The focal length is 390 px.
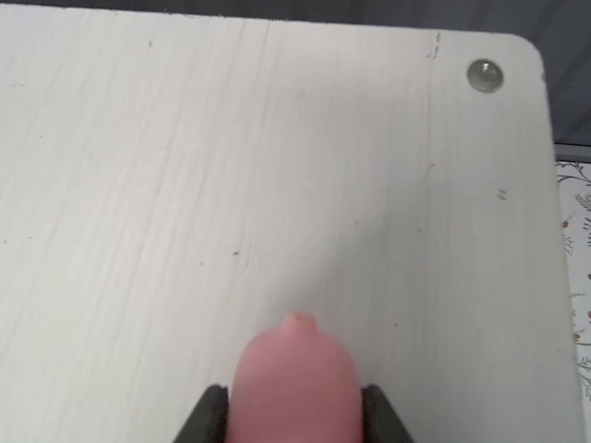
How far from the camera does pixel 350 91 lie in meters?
0.14

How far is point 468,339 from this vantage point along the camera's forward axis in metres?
0.11

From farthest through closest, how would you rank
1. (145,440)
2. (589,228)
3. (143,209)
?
1. (589,228)
2. (143,209)
3. (145,440)

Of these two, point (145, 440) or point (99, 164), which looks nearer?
point (145, 440)

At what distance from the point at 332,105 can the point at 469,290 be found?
7.2cm

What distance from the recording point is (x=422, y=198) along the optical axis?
0.12 meters

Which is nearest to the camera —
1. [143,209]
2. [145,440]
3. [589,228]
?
[145,440]

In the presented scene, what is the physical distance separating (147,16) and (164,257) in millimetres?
98

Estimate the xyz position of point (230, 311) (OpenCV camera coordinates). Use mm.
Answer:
(-19, 24, 117)

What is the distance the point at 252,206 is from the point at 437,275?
0.06m

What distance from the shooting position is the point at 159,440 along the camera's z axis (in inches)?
4.24

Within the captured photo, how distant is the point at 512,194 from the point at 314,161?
6.3cm

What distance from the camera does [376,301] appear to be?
11.4 centimetres

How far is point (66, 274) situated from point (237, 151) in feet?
0.21

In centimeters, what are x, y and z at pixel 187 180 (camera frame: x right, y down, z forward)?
(-3.7, -1.4, 13.1)

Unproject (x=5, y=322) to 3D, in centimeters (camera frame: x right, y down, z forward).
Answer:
(-8.8, 2.8, 12.1)

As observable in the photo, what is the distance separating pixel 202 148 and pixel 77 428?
0.08 metres

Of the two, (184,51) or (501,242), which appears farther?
(184,51)

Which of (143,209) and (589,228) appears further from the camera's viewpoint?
(589,228)

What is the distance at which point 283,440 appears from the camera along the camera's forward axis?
83 millimetres

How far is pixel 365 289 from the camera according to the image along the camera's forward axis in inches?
4.55

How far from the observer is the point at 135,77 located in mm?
147

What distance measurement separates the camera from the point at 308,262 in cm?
12.0
